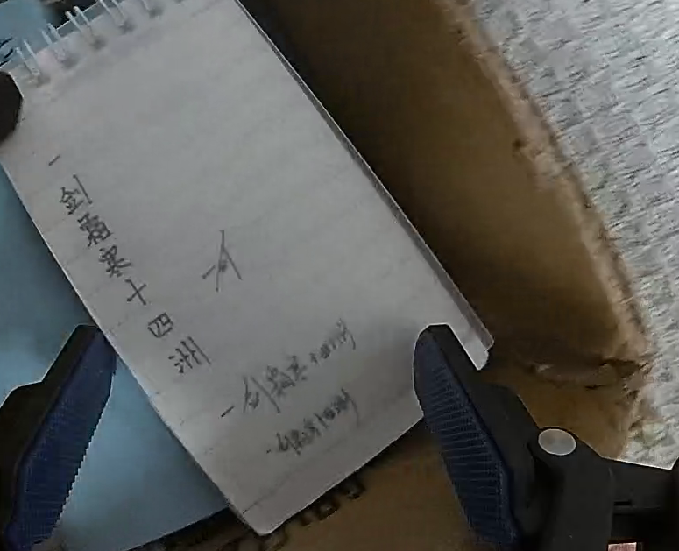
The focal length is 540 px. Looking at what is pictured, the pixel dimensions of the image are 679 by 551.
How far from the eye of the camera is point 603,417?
11.8cm

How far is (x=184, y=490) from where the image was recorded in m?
0.129

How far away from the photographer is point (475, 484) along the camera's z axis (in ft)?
0.279

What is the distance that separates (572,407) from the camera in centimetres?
12.5

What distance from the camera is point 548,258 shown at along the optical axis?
0.124 meters

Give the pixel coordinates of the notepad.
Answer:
(229, 212)

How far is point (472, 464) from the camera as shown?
0.088m

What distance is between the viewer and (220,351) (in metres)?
0.122
